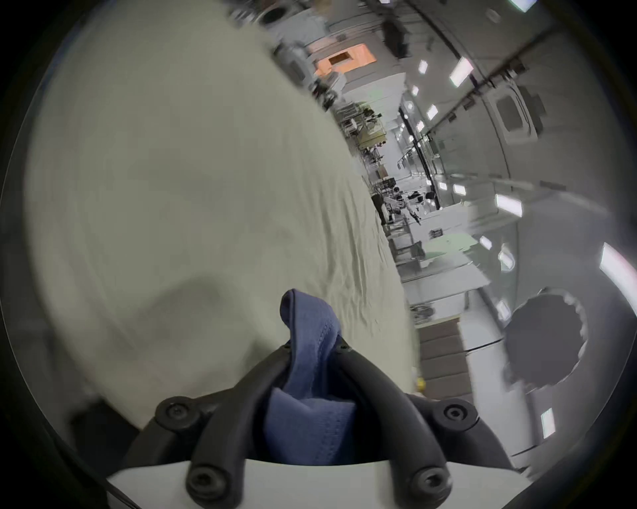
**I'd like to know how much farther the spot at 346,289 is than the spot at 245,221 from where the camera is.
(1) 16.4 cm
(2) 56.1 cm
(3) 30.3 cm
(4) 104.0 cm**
1

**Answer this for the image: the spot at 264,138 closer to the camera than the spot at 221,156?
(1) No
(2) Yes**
1

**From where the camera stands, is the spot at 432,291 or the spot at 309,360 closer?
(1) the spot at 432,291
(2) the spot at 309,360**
2

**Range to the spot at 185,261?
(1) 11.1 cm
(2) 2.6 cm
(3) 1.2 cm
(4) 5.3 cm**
1

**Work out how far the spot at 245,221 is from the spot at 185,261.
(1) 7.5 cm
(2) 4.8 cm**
1

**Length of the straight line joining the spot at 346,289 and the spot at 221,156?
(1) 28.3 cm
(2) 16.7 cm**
1

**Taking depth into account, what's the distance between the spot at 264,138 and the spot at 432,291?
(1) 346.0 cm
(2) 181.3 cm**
1

